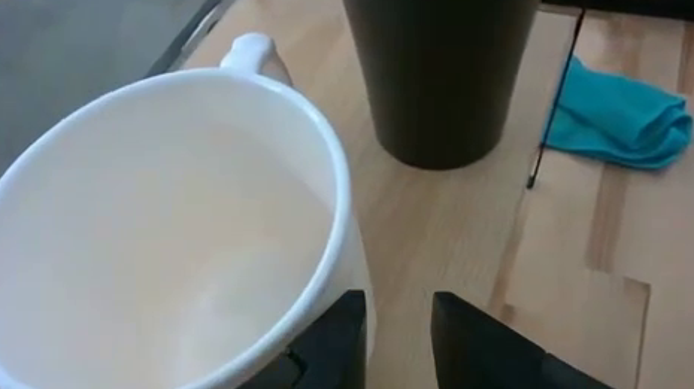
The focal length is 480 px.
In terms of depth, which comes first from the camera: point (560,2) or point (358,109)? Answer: The nearer one is point (358,109).
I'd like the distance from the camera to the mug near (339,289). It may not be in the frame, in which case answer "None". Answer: That's 4.1 in.
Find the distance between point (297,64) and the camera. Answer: 10.4 in from the camera.
